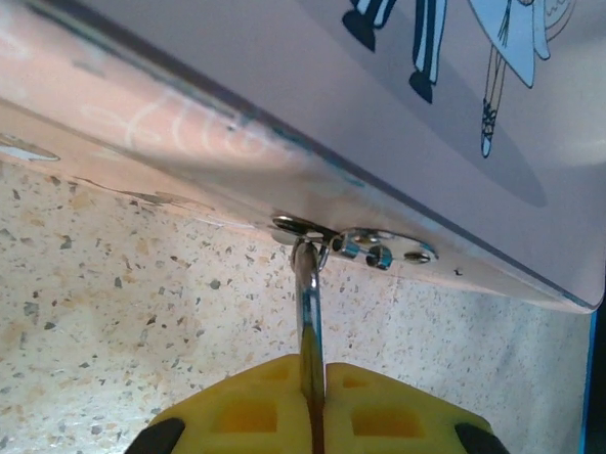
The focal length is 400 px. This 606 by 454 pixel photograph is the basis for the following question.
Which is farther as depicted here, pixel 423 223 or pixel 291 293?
pixel 291 293

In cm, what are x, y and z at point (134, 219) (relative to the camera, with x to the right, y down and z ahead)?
(-4.8, -0.2, 11.5)

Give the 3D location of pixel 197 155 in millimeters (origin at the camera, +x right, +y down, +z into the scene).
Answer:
(-14, -9, 54)

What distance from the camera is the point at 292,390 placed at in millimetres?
73

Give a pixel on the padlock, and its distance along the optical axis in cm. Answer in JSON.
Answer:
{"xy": [309, 294], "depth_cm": 7.5}

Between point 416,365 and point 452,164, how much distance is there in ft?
0.578

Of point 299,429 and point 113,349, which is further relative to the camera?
point 113,349

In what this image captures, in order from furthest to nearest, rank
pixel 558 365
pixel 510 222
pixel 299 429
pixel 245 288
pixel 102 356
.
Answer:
pixel 558 365
pixel 245 288
pixel 102 356
pixel 510 222
pixel 299 429

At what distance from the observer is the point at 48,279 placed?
3.98 inches

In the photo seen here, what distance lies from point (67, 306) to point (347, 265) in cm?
10.9

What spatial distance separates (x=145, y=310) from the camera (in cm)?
11.7

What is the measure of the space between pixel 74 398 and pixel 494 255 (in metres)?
0.110

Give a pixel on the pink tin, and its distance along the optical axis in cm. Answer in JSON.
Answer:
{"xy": [293, 80], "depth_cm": 4.7}

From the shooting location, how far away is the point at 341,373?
0.260 ft

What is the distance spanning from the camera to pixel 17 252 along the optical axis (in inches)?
3.81

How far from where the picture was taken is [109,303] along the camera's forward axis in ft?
0.364

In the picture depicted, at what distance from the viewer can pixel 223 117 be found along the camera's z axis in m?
0.043

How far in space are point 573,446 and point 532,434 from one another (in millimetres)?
162

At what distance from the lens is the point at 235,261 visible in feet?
0.452
